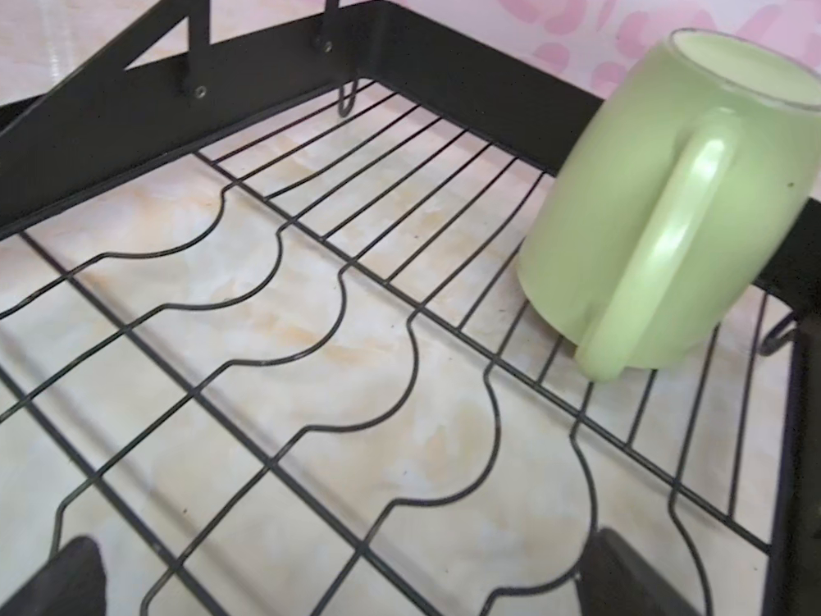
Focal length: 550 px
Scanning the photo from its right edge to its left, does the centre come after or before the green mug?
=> after
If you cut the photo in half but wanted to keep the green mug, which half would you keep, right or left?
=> right
